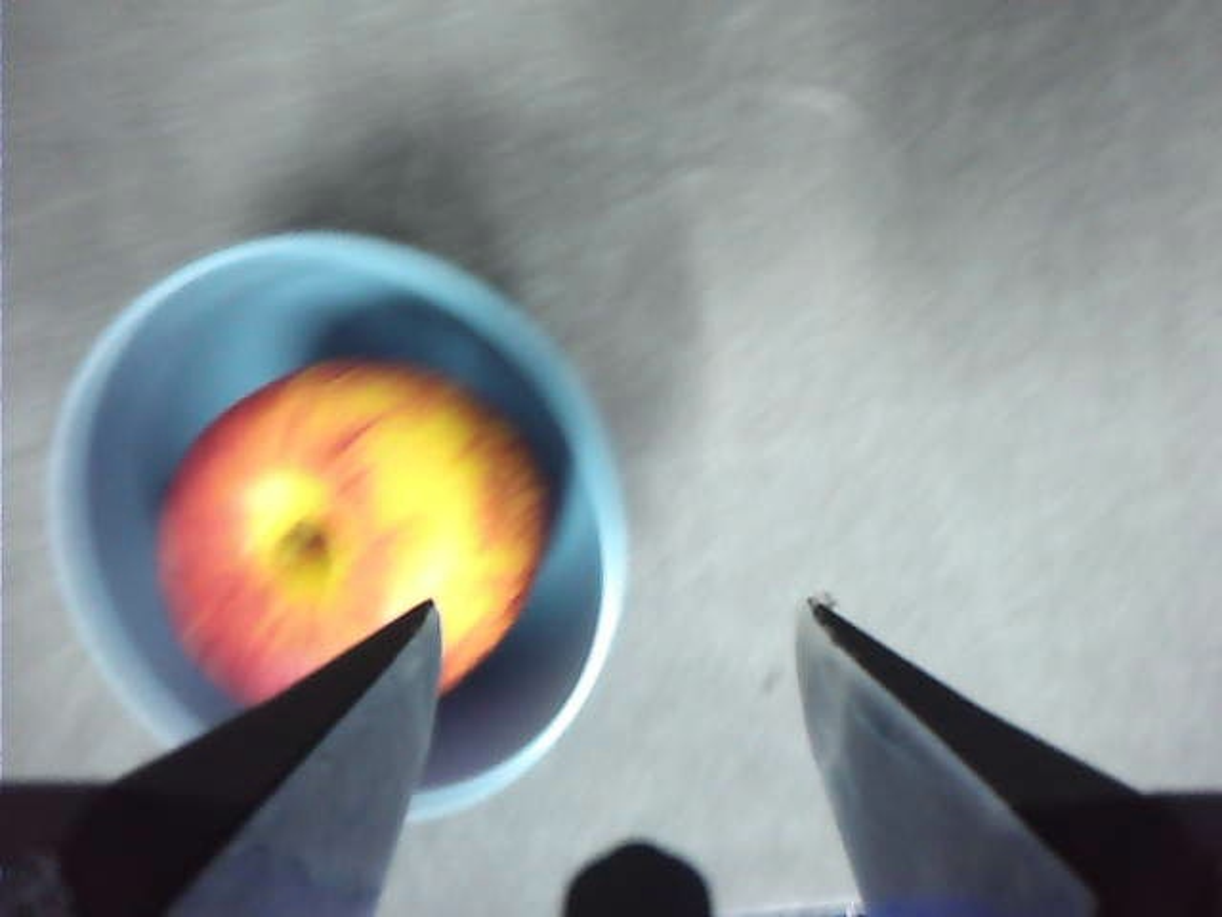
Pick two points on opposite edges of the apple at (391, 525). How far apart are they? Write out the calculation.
Actual span ≈ 8.1 cm
Endpoints: (159, 542), (546, 515)
Apparent span = √((546 − 159)² + (542 − 515)²) = 388 px
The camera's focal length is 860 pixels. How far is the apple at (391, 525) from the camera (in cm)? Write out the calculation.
Depth = focal length × actual span ÷ apparent span = 860 × 8.1 ÷ 388 = 18.0 cm
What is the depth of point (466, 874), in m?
0.262
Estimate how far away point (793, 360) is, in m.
0.212
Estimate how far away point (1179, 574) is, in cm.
21.1
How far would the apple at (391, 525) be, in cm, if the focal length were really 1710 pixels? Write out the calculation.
Depth = focal length × actual span ÷ apparent span = 1710 × 8.1 ÷ 388 = 35.7 cm
